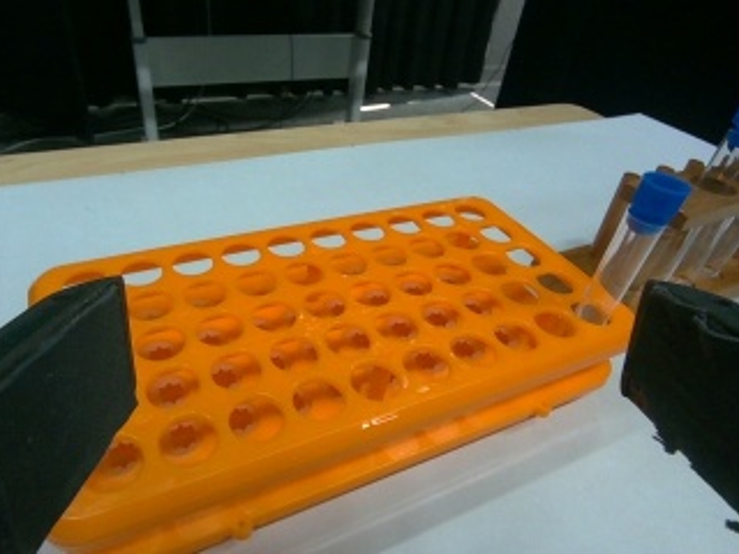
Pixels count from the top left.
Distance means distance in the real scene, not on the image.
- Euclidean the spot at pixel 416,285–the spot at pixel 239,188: 19.7 cm
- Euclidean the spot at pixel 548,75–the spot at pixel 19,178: 138.6 cm
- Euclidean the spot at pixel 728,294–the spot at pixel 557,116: 38.5 cm
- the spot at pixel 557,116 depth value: 65.6 cm
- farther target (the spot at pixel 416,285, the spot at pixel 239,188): The spot at pixel 239,188
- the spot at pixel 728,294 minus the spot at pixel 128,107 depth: -164.3 cm
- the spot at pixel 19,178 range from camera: 38.0 cm
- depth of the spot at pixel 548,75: 142.6 cm
